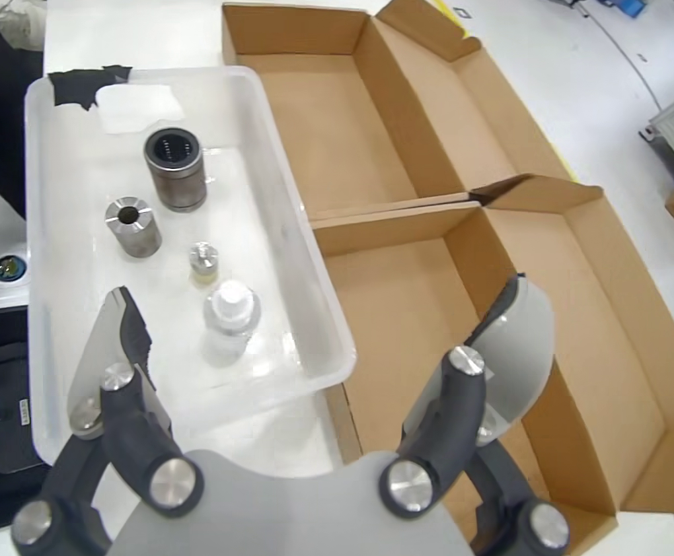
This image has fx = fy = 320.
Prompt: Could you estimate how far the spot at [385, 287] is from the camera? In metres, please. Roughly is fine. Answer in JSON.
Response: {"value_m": 0.36}

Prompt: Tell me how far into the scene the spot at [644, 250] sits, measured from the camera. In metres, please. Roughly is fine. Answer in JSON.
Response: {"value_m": 1.57}

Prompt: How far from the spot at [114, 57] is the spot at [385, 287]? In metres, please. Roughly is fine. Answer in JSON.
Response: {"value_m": 0.45}

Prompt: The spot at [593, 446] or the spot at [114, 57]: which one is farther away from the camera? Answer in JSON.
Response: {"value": "spot at [114, 57]"}

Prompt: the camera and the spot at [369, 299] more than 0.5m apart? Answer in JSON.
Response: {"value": false}

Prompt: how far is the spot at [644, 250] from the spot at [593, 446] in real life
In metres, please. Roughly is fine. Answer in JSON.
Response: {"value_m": 1.82}

